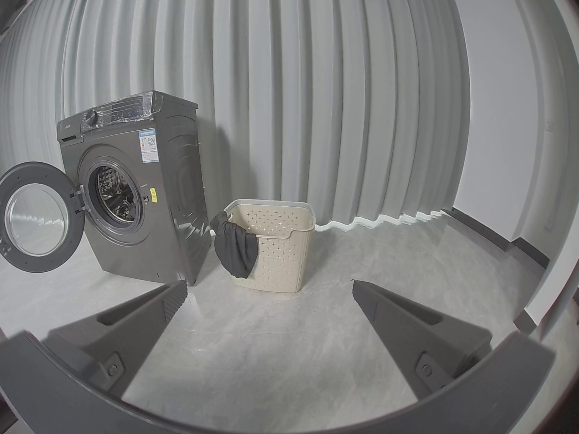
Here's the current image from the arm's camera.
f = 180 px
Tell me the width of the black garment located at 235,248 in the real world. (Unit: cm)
19.9 centimeters
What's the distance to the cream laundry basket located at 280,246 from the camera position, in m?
0.666 meters
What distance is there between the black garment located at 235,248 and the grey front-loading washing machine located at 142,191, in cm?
41.7 centimeters
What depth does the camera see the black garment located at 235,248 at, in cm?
63.8 centimeters
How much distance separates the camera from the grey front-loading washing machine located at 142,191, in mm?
594 millimeters
